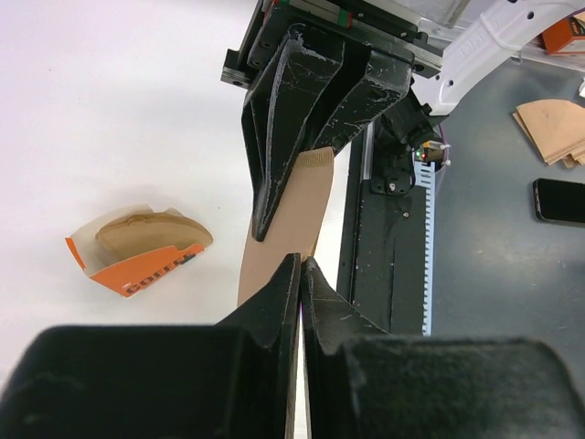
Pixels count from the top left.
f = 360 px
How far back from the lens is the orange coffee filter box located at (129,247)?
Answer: 44.2 centimetres
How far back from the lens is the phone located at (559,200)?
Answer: 64.3 centimetres
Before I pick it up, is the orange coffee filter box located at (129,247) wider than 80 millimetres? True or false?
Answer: true
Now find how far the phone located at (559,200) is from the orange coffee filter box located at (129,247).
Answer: 72.0 centimetres
